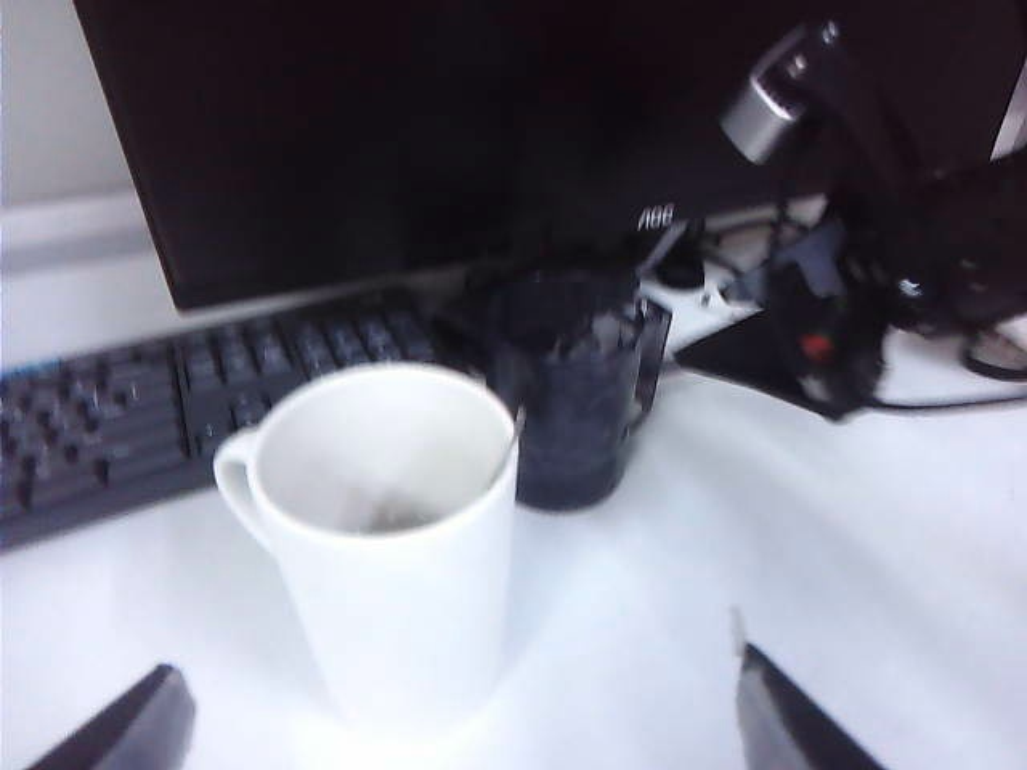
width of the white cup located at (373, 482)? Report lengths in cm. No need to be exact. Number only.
8
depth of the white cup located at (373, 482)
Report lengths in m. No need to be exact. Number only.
0.28
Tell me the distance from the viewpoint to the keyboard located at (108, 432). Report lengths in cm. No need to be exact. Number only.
38
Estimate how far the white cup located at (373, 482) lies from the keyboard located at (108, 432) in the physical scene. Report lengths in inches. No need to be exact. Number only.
7
